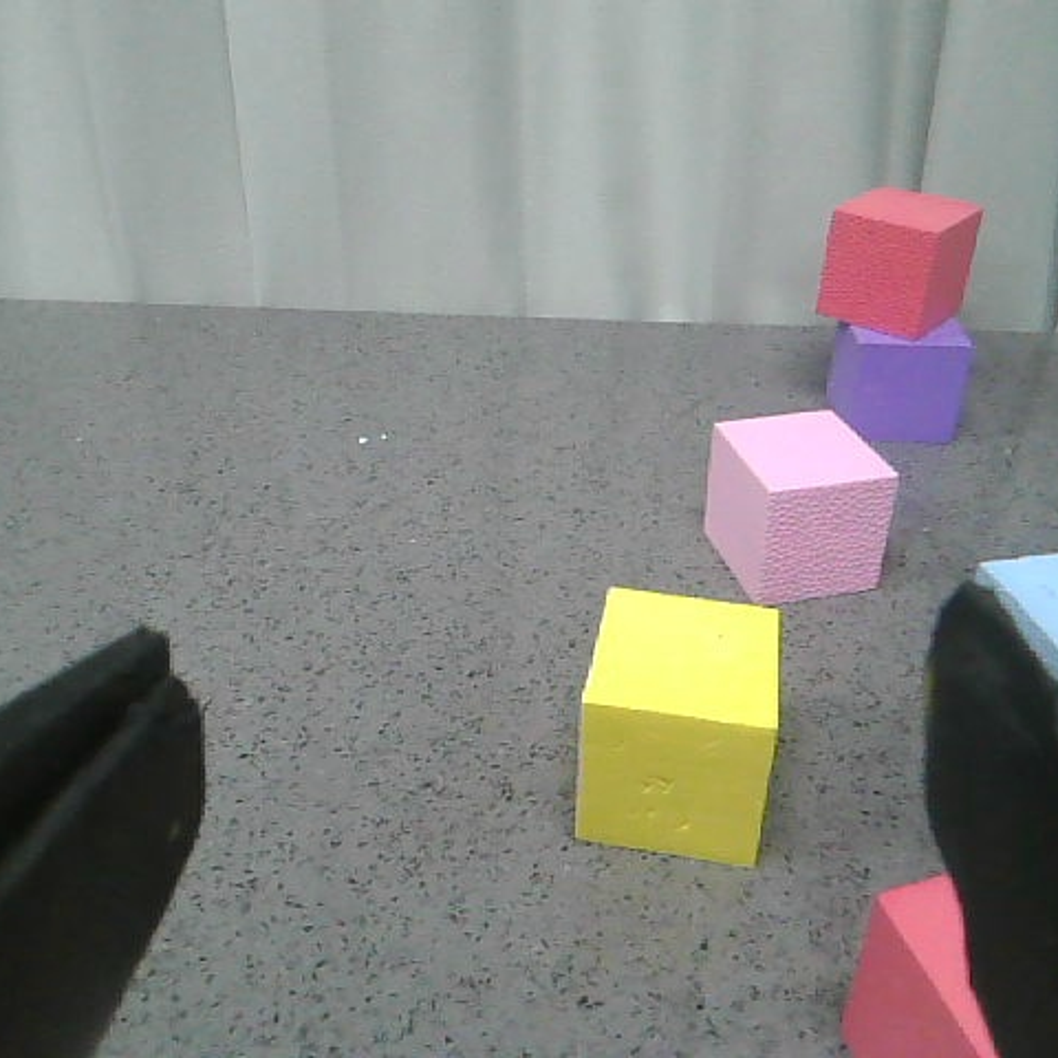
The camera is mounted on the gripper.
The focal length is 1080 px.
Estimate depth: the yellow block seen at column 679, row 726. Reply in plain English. From where the picture was taken, the yellow block seen at column 679, row 726 is about 32.7 centimeters away.
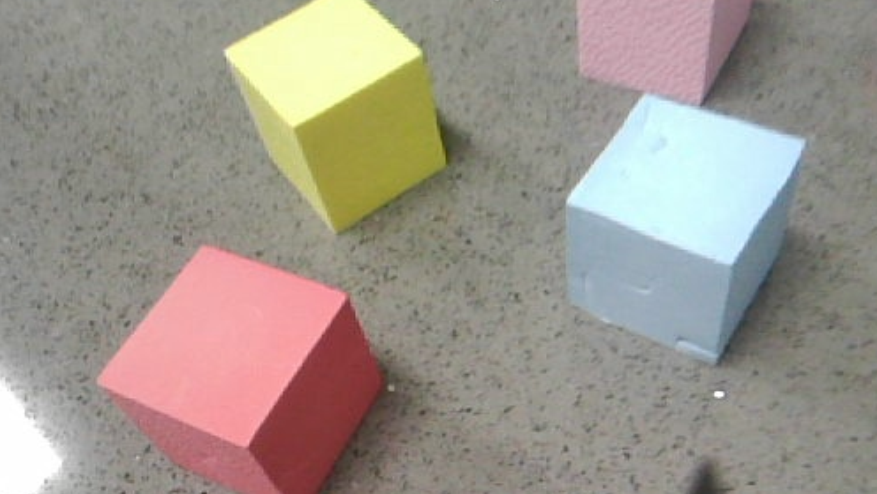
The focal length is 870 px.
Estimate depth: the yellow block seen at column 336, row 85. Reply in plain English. From where the picture was taken, the yellow block seen at column 336, row 85 is about 33.5 centimeters away.
